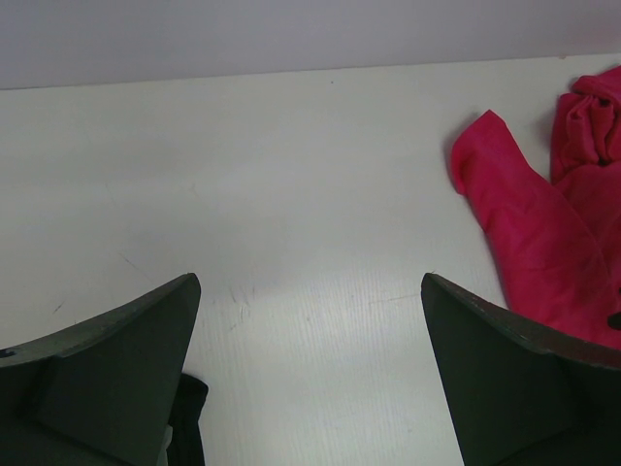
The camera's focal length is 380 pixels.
Find the depth of the red t-shirt seen at (544, 242). (Unit: inches) Just the number. 16.2
Of the two, the surface at (533, 372) and the surface at (297, 158), which one is farther back? surface at (297, 158)
Between the surface at (318, 51) and the red t-shirt seen at (544, 242), what's the distance (inches)? Just the number. 12.3
Estimate depth: the surface at (229, 105). (Unit: inches) Just the number. 15.5
How far into the scene is the surface at (374, 207), counting from the camera (inches)? Just the number. 16.1
Compute the depth of the surface at (318, 51) in camera coordinates. (Unit: inches) Just the number. 14.9
What's the depth of the surface at (87, 184) in this frame (inches)? Just the number. 14.5
